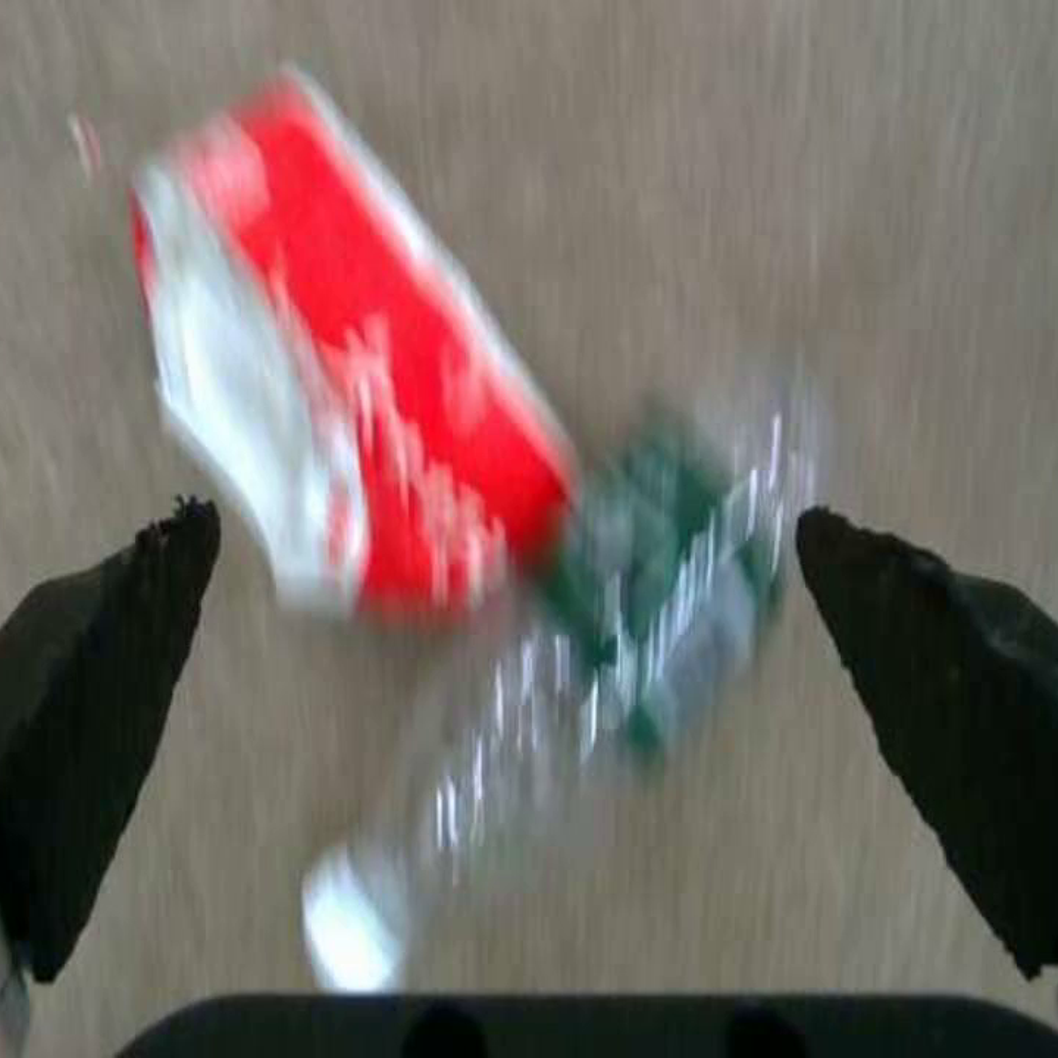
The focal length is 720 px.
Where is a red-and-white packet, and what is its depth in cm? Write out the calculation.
Pixel: (343, 379)
Opposite edges: (184, 140), (478, 599)
Span in the image = √((478 - 184)² + (599 - 140)²) = 545 px
Physical span ≈ 17.8 cm
Depth = focal length · physical span / span in the image = 720 · 17.8 / 545 = 23.5 cm
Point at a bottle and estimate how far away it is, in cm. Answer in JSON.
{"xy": [651, 600], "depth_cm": 19.3}
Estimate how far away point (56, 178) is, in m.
0.273
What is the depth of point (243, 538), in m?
0.252
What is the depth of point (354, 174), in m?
0.258
